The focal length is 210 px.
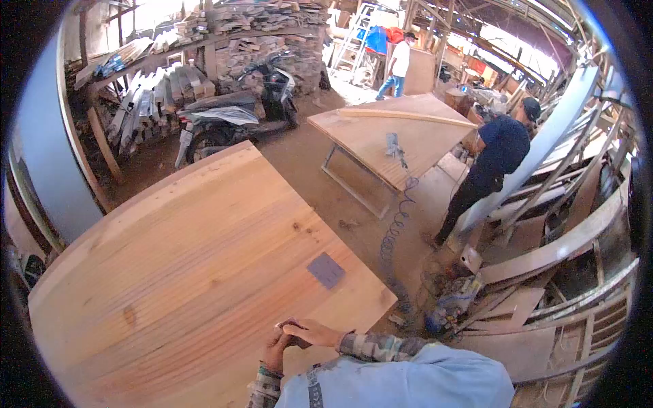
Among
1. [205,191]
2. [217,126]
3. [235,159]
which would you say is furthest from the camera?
[217,126]

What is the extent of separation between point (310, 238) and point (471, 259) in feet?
4.656

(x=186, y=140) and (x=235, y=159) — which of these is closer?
(x=235, y=159)

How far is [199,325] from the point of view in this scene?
0.517m

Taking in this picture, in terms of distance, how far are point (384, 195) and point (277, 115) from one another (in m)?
1.481

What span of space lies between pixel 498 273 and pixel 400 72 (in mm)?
3434

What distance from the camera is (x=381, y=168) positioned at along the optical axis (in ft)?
4.048

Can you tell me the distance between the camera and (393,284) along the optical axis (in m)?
1.552

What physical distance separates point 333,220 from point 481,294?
1.362 m

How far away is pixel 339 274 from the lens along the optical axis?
0.718 meters

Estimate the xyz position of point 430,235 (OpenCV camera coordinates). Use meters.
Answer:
(0.920, 0.271, 1.681)

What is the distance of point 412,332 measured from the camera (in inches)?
46.36

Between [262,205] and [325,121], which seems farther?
[325,121]

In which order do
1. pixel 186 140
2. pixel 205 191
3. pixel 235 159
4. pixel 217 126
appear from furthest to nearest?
1. pixel 217 126
2. pixel 186 140
3. pixel 235 159
4. pixel 205 191

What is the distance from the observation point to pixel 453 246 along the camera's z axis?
1688 millimetres

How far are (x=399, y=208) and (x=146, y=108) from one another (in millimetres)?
2933

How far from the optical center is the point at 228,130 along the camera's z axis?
5.849 feet

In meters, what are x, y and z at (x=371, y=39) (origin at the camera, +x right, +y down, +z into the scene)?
(0.945, -3.485, 3.300)

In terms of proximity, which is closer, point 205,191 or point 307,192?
point 205,191

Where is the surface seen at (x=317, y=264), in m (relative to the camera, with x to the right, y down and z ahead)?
(-0.033, 0.213, 0.730)

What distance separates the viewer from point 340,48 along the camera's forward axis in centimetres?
381.6

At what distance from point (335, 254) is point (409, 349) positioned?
46.3 centimetres

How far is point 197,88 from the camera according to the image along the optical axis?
180.0 centimetres
